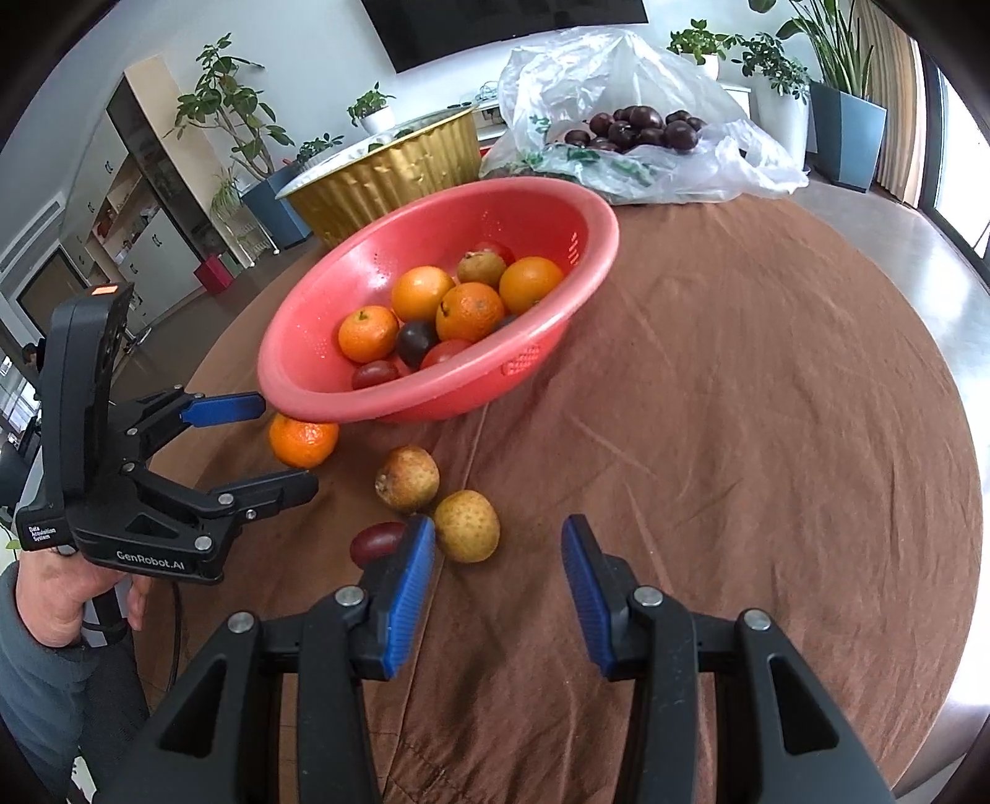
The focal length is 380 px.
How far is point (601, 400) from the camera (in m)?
0.164
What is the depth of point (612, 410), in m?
0.159
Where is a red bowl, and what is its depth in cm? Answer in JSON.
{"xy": [555, 219], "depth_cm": 18.7}
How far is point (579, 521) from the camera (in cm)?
10.9
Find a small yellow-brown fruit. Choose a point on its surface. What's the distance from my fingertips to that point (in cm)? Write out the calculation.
Where the fingertips would meet: at (500, 534), depth ≈ 12.9 cm
Small yellow-brown fruit: at (465, 520), depth ≈ 12.6 cm
Forward = object depth - fingertip depth = 12.6 - 12.9 = -0.3 cm
Right of the fingertips ≈ -1.2 cm
Down from the fingertips ≈ -0.6 cm
Distance = √(forward² + right² + down²) = √((-0.3)² + (-1.2)² + (-0.6)²) = 1.4 cm
